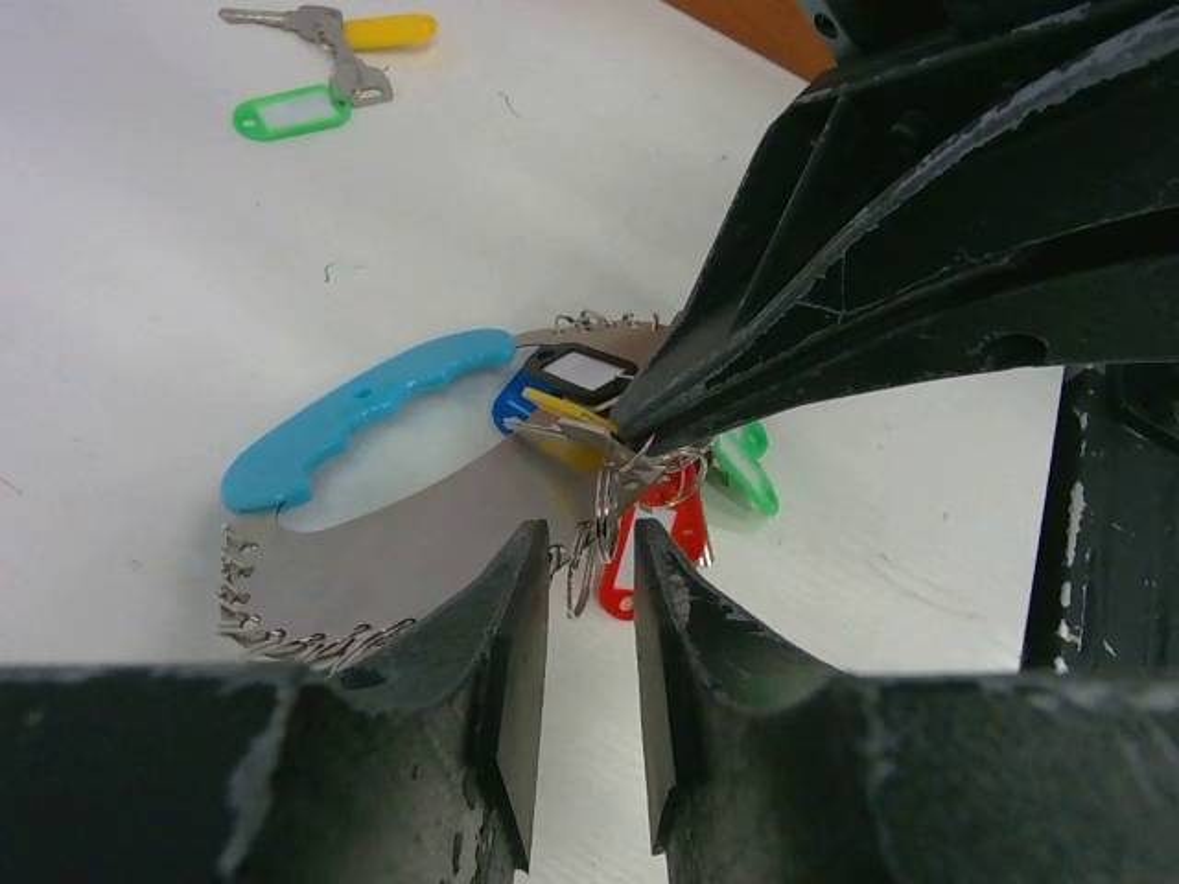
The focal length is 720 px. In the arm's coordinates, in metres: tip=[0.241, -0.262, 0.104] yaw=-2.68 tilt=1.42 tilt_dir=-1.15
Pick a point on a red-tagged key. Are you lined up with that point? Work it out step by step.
Red-tagged key: pixel (686, 523)
Where the gripper would land, going straight down: (526, 645)
Error right in the picture ≈ 0.050 m
Error up in the picture ≈ 0.039 m
Picture right, in the arm's axes = (cos(yaw), sin(yaw)) = (cos(-2.68), sin(-2.68)) = (-0.895, -0.445)
Picture up, in the arm's axes = (-sin(yaw), cos(yaw)) = (0.445, -0.895)
Move = error right * picture right + error up * picture up = 0.050 * (-0.895, -0.445) + 0.039 * (0.445, -0.895) = (-0.027, -0.057) m
Goal = tip + move = (0.241, -0.262) + (-0.027, -0.057) = (0.214, -0.319) m
Length of the move = sqrt((-0.027)^2 + (-0.057)^2) = 0.063 m
Lined up (within 0.02 m)? 0.063 >= 0.02, so no
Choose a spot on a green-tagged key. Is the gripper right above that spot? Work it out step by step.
Green-tagged key: pixel (739, 450)
Where the gripper would land, going straight down: (526, 645)
Error right in the picture ≈ 0.073 m
Error up in the picture ≈ 0.070 m
Picture right, in the arm's axes = (cos(yaw), sin(yaw)) = (cos(-2.68), sin(-2.68)) = (-0.895, -0.445)
Picture up, in the arm's axes = (-sin(yaw), cos(yaw)) = (0.445, -0.895)
Move = error right * picture right + error up * picture up = 0.073 * (-0.895, -0.445) + 0.070 * (0.445, -0.895) = (-0.034, -0.095) m
Goal = tip + move = (0.241, -0.262) + (-0.034, -0.095) = (0.207, -0.357) m
Length of the move = sqrt((-0.034)^2 + (-0.095)^2) = 0.101 m
Lined up (within 0.02 m)? 0.101 >= 0.02, so no
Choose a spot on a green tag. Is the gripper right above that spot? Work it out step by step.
Green tag: pixel (314, 109)
Where the gripper would land, going straight down: (526, 645)
Error right in the picture ≈ -0.102 m
Error up in the picture ≈ 0.218 m
Picture right, in the arm's axes = (cos(yaw), sin(yaw)) = (cos(-2.68), sin(-2.68)) = (-0.895, -0.445)
Picture up, in the arm's axes = (-sin(yaw), cos(yaw)) = (0.445, -0.895)
Move = error right * picture right + error up * picture up = -0.102 * (-0.895, -0.445) + 0.218 * (0.445, -0.895) = (0.188, -0.150) m
Goal = tip + move = (0.241, -0.262) + (0.188, -0.150) = (0.429, -0.412) m
Length of the move = sqrt(0.188^2 + (-0.150)^2) = 0.241 m
Lined up (within 0.02 m)? 0.241 >= 0.02, so no
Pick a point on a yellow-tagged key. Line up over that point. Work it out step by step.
Yellow-tagged key: pixel (391, 32)
Where the gripper would land, going straight down: (526, 645)
Error right in the picture ≈ -0.077 m
Error up in the picture ≈ 0.275 m
Picture right, in the arm's axes = (cos(yaw), sin(yaw)) = (cos(-2.68), sin(-2.68)) = (-0.895, -0.445)
Picture up, in the arm's axes = (-sin(yaw), cos(yaw)) = (0.445, -0.895)
Move = error right * picture right + error up * picture up = -0.077 * (-0.895, -0.445) + 0.275 * (0.445, -0.895) = (0.191, -0.212) m
Goal = tip + move = (0.241, -0.262) + (0.191, -0.212) = (0.432, -0.474) m
Length of the move = sqrt(0.191^2 + (-0.212)^2) = 0.285 m
Lined up before moving (within 0.02 m)? 0.285 >= 0.02, so no
